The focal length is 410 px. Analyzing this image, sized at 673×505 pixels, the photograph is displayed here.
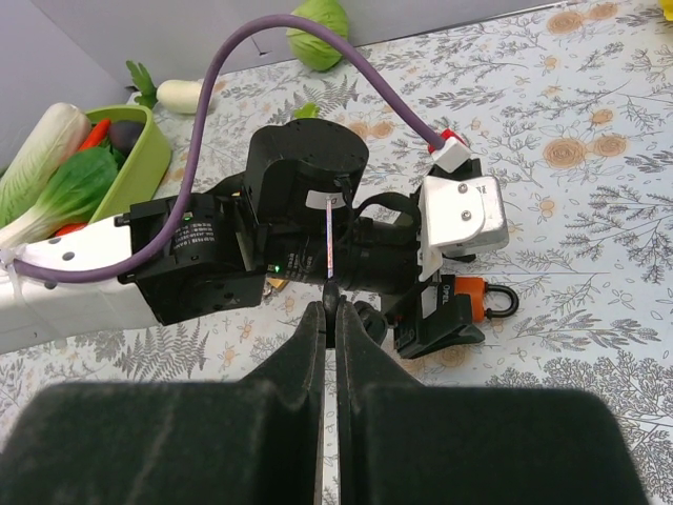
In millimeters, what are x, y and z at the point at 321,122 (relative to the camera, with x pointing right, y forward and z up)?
(-10, 258, 84)

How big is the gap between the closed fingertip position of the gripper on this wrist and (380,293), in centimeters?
18.0

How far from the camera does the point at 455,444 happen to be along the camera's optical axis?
31 mm

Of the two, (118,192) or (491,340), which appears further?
(118,192)

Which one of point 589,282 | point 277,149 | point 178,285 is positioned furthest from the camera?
point 589,282

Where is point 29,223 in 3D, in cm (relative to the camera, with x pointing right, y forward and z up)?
(-46.5, 61.8, 5.1)

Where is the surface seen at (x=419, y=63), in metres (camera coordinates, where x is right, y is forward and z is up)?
(0.116, 0.578, 0.272)

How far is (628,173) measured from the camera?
1.285ft

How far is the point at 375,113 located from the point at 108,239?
1.358 ft

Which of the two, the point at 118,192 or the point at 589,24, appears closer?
the point at 589,24

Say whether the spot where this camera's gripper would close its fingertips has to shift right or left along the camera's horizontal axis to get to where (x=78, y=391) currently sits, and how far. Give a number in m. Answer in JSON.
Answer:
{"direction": "left", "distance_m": 0.020}

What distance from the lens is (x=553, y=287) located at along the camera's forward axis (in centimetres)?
37.3

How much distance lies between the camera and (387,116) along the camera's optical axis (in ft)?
1.828

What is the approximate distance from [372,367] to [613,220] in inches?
15.22

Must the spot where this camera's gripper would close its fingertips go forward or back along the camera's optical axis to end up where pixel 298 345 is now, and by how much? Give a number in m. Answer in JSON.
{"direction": "back", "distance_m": 0.048}

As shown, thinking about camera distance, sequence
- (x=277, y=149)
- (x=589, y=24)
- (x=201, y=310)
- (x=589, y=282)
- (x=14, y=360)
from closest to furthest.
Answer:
1. (x=277, y=149)
2. (x=201, y=310)
3. (x=589, y=282)
4. (x=589, y=24)
5. (x=14, y=360)

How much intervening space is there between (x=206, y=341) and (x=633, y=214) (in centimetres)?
47.4

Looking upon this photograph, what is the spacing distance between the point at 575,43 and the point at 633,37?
0.056 meters

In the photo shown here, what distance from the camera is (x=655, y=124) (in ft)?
1.319

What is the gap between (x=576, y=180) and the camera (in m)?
0.409

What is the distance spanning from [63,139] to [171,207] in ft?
1.882

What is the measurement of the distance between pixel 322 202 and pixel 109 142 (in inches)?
24.82

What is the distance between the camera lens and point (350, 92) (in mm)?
610

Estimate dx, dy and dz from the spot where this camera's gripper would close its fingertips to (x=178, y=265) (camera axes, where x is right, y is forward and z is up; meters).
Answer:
(-0.092, 0.094, 0.014)

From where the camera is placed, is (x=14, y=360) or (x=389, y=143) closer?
(x=389, y=143)

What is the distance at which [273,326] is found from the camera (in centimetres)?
47.7

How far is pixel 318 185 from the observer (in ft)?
0.797
